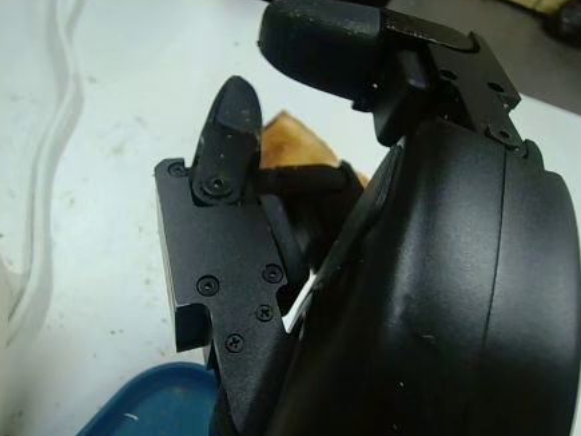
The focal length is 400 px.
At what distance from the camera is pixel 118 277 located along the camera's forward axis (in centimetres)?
22.9

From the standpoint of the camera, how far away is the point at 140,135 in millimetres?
286

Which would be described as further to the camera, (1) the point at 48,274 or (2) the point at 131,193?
(2) the point at 131,193

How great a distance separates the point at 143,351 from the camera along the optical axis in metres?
0.212

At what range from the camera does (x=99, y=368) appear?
0.202m

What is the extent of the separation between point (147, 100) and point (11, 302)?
0.169 m

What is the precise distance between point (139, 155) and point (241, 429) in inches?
9.72

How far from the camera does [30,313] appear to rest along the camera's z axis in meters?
0.205

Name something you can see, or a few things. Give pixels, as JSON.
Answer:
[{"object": "toast", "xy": [286, 145]}]

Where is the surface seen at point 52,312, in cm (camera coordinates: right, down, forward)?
(-12.3, 4.9, 21.1)

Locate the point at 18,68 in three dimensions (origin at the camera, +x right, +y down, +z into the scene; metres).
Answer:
(-0.197, -0.108, 0.293)

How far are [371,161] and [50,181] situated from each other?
0.231 metres

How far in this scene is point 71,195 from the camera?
249mm

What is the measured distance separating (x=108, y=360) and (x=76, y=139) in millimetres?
150

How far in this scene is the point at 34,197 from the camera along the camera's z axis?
0.242 m

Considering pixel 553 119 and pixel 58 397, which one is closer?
pixel 58 397

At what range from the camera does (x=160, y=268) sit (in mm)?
238

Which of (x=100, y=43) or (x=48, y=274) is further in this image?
(x=100, y=43)
